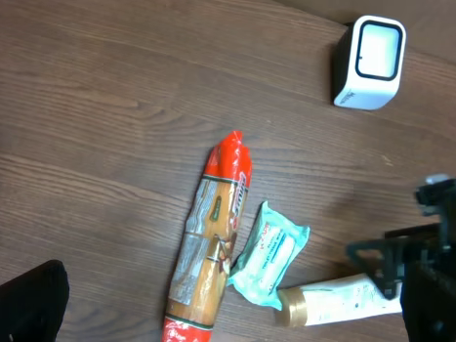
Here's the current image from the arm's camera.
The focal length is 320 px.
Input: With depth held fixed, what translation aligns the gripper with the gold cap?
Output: The horizontal and vertical correction to target the gold cap is 81 mm to the right and 282 mm down.
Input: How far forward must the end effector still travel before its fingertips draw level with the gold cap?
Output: To be level with the gold cap, the gripper must still advance 213 mm.
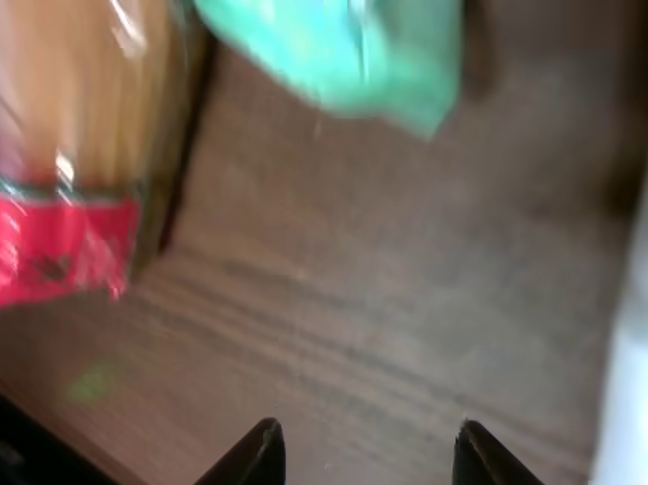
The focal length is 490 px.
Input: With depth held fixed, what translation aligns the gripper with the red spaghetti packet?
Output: The horizontal and vertical correction to target the red spaghetti packet is 101 mm to the left and 20 mm up.
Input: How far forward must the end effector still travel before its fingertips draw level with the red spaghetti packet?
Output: To be level with the red spaghetti packet, the gripper must still advance 53 mm.
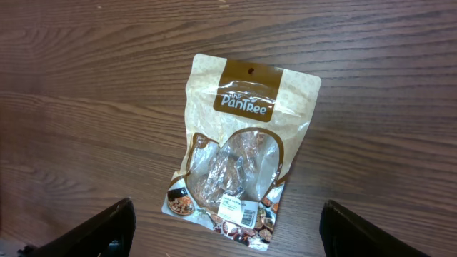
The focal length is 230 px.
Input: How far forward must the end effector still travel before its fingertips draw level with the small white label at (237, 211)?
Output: To be level with the small white label at (237, 211), the gripper must still advance 151 mm.
